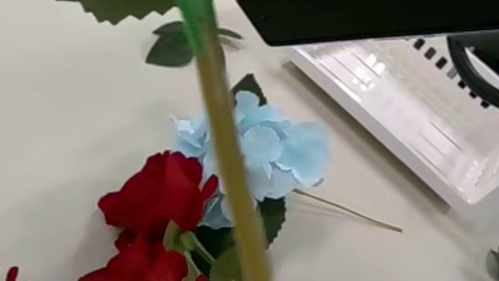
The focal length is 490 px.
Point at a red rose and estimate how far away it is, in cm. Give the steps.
Pixel: (163, 188)
Endpoints: (127, 229), (201, 167)
Span in the image = √((201 - 127)² + (229 - 167)²) = 97 px
True span ≈ 7.1 cm
Distance = focal length × true span / span in the image = 490 × 7.1 / 97 = 35.9 cm
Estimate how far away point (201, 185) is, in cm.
37.5
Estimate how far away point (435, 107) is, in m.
0.851
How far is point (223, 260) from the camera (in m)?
0.361
